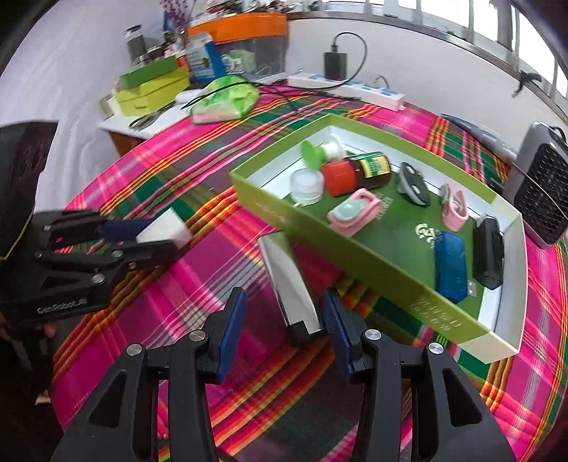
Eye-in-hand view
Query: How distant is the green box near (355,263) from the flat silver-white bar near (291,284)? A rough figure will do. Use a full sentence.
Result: As the crow flies, the flat silver-white bar near (291,284) to the green box near (355,263) is 0.04 m.
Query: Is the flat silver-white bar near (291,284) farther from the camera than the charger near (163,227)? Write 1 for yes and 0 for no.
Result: 0
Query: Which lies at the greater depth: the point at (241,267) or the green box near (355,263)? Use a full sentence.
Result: Between the green box near (355,263) and the point at (241,267), the one that lies farther from the camera is the point at (241,267).
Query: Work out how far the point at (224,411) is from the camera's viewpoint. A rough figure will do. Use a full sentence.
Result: Measured from the camera, the point at (224,411) is 0.09 m away.
